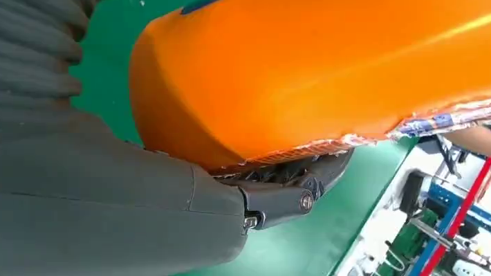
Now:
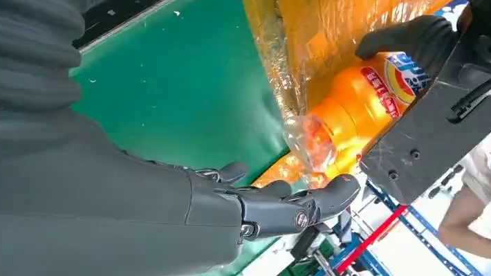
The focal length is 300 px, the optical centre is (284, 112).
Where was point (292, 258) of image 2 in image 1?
[404, 214]
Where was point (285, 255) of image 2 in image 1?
[396, 212]
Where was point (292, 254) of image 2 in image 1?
[403, 210]
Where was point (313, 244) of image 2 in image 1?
[421, 192]
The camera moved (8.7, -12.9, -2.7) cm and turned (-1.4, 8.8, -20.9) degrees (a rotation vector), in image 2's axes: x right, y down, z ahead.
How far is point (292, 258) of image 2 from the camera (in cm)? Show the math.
Match in image 1: (404, 214)
Lens distortion: small
With the camera's turn undone = (404, 214) rotated by (1.4, -8.8, 20.9) degrees = (313, 229)
Disparity in y = 229 - 258 = -29 px
Pixels from centre = 229 - 112 = 117 px
Depth = (focal length · move down - pixels from centre · move ahead) / disparity = (300 · (-12.9) - 117 · (-2.7)) / (-29) = (-3870 - (-315.9)) / (-29) = -3554.1 / (-29) = 122.6 cm
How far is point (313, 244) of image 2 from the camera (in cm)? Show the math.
Match in image 1: (421, 192)
Lens distortion: small
With the camera's turn undone = (421, 192) rotated by (1.4, -8.8, 20.9) degrees = (335, 214)
Disparity in y = 214 - 244 = -30 px
Pixels from centre = 214 - 112 = 102 px
Depth = (focal length · move down - pixels from centre · move ahead) / disparity = (300 · (-12.9) - 102 · (-2.7)) / (-30) = (-3870 - (-275.4)) / (-30) = -3594.6 / (-30) = 119.8 cm
